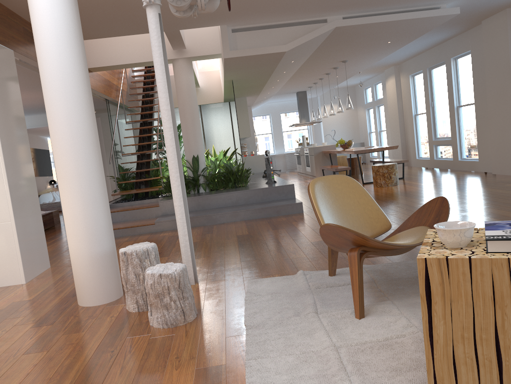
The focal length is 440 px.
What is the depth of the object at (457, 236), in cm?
172.6
